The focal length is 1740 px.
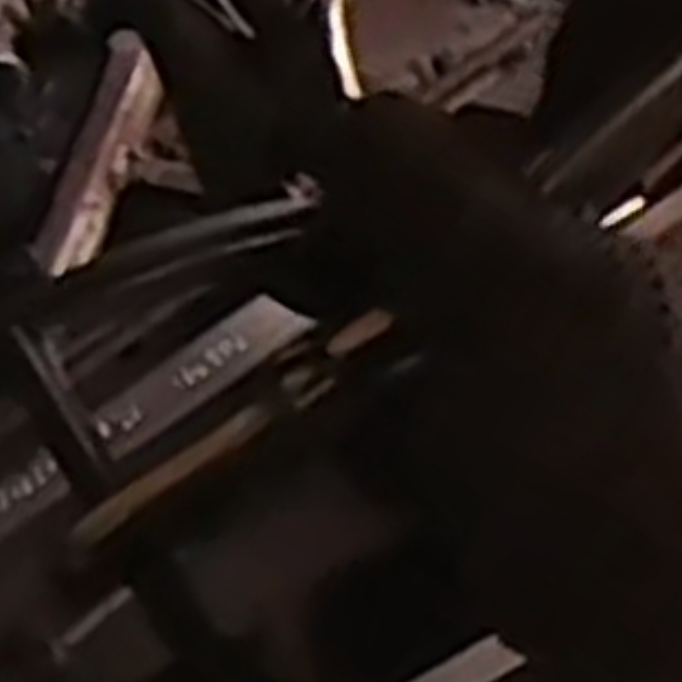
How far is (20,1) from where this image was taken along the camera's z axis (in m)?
0.532

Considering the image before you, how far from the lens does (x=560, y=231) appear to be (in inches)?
11.10

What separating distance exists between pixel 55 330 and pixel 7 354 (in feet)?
0.035

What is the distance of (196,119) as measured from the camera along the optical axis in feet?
1.368

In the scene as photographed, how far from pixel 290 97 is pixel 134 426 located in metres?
0.106

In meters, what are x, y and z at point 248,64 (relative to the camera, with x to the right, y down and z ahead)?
(-0.022, -0.064, 0.408)

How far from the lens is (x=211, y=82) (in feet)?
1.363

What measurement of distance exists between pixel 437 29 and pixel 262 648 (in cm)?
24.6

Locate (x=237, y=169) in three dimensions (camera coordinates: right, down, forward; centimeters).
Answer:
(-2.4, -3.9, 40.1)

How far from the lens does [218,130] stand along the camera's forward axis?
41.0 centimetres

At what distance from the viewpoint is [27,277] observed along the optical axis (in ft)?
1.140

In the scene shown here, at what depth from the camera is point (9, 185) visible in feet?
1.722

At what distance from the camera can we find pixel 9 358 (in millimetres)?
342

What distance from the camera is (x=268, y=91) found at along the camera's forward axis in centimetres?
40.0

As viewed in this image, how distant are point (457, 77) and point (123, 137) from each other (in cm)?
9.4

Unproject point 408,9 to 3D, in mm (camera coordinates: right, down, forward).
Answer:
(20, -99, 530)
